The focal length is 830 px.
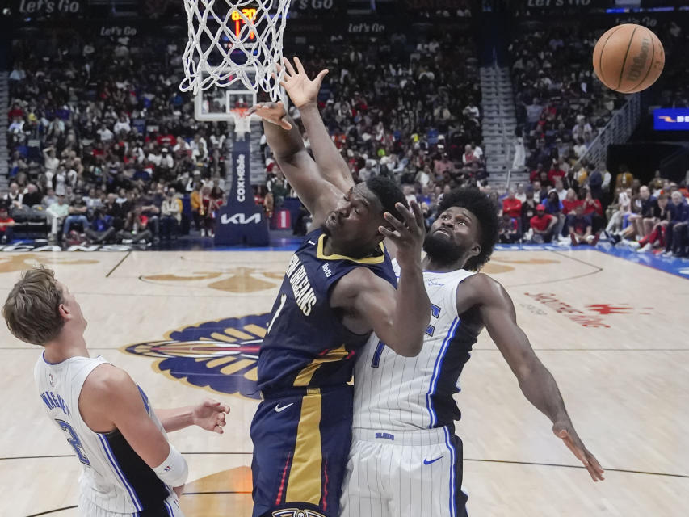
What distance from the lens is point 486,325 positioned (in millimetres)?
2566

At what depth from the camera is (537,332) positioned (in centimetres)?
777

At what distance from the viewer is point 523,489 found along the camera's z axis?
4037mm

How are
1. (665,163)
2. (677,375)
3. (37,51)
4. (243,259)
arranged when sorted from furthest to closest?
(37,51) → (665,163) → (243,259) → (677,375)

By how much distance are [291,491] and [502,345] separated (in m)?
0.76

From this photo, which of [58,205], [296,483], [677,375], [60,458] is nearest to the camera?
[296,483]

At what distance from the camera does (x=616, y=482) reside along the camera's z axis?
417 centimetres

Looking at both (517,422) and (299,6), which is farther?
(299,6)

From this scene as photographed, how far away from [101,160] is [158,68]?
517 cm

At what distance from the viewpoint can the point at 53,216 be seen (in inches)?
626

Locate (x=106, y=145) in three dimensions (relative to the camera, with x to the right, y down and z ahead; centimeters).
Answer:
(-599, -285, 2097)

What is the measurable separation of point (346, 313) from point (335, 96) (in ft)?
71.2

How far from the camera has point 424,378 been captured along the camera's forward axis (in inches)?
100

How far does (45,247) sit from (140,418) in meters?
13.3

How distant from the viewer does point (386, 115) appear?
22.9 metres

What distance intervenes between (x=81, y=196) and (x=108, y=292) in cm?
876

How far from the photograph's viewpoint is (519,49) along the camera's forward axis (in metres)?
25.3

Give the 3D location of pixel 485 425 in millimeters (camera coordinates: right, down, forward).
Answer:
(844, 1002, 5014)

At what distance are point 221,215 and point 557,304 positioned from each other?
7.51 meters

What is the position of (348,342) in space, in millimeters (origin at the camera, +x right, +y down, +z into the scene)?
(12, 254, 2514)

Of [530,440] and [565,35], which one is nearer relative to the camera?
[530,440]

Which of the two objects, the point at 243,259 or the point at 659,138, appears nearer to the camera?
the point at 243,259

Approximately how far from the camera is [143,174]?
63.5 ft
